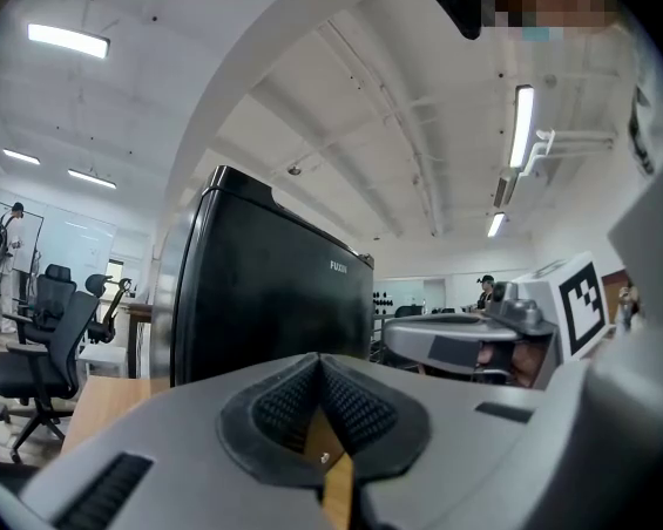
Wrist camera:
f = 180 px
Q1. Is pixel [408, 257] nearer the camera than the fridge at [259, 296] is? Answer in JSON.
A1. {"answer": false}

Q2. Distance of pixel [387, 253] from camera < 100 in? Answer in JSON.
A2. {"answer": false}

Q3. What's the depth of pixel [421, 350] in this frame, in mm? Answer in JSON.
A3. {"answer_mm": 112}

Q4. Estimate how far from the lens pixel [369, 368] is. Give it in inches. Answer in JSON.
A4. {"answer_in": 3.6}

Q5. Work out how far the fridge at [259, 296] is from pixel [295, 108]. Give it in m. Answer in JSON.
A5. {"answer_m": 2.986}

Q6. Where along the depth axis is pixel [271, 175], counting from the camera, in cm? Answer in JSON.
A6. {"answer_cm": 352.9}

